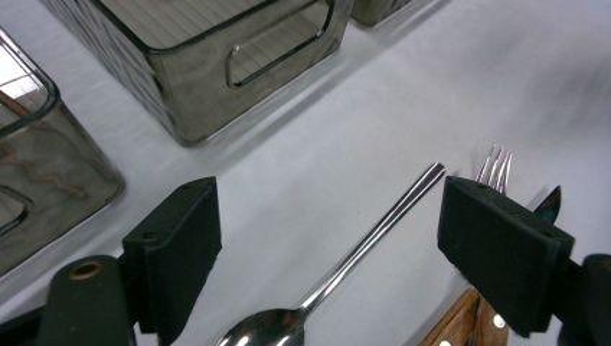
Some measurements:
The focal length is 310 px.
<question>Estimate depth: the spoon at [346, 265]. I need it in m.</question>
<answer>I'd say 0.174 m.</answer>
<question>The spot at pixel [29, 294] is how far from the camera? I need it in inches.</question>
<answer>5.8 in.</answer>
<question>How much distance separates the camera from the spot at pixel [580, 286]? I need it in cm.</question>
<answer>About 6.0 cm from the camera.</answer>
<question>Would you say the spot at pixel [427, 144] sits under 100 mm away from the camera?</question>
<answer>no</answer>
